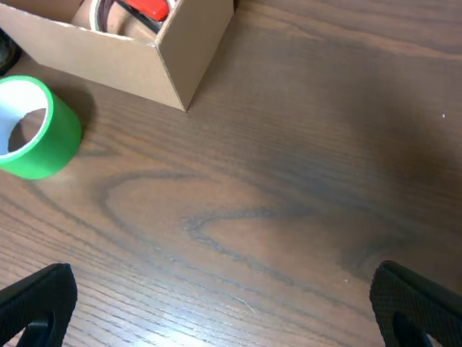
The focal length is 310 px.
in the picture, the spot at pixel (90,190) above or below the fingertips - above
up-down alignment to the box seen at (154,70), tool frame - up 40 millimeters
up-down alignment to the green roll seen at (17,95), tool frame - up 12 millimeters
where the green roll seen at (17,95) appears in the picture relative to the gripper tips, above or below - above
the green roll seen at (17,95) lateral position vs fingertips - left 204 millimeters
